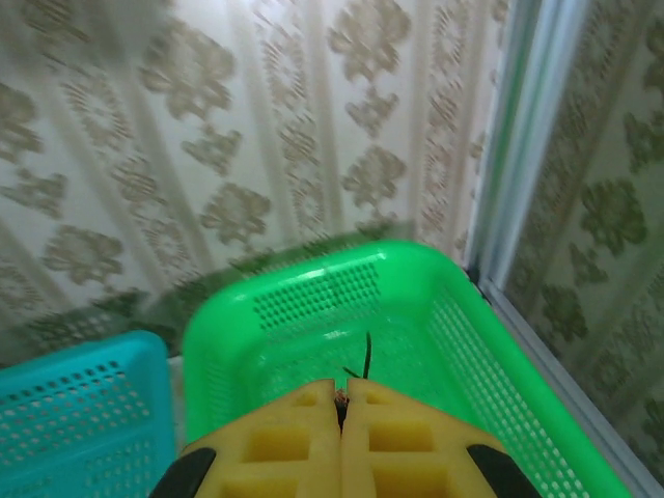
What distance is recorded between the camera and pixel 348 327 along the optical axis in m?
0.46

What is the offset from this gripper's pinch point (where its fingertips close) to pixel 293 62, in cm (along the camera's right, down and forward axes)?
(-3.4, -17.9, 21.8)

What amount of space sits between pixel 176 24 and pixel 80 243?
207 mm

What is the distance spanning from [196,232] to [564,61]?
0.36m

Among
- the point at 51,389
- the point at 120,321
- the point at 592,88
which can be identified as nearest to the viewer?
the point at 592,88

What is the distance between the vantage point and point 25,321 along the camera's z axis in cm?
39.0

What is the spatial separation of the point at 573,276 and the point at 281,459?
41.7 cm

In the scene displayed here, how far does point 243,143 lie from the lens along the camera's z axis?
13.49 inches

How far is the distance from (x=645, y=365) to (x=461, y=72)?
0.30 m

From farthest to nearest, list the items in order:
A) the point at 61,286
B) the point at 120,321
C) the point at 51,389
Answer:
the point at 120,321, the point at 61,286, the point at 51,389

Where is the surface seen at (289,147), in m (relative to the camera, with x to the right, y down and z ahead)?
(-0.040, -0.089, 0.358)

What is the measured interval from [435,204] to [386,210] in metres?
0.06

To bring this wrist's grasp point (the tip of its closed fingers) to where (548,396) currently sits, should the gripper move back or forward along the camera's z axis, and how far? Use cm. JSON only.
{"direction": "forward", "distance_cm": 19.9}

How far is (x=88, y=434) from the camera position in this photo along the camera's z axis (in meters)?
0.39

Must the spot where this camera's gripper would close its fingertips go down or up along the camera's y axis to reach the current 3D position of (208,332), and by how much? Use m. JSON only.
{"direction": "down", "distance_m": 0.043}

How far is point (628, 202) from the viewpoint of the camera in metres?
0.32

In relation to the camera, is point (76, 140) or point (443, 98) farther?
point (443, 98)

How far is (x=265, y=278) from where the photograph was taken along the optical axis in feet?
1.33

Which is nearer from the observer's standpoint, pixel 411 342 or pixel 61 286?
pixel 61 286

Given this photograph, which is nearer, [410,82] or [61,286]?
[410,82]

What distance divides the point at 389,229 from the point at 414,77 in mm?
170

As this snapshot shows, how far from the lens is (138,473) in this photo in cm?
37.1

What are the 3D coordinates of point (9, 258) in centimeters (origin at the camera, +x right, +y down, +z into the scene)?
(-28.0, 0.9, 34.4)

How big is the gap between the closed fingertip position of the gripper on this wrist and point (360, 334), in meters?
0.37

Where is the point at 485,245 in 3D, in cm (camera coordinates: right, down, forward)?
(18.5, -0.4, 49.8)

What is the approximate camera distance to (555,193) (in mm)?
397

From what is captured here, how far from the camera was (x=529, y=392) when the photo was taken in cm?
30.4
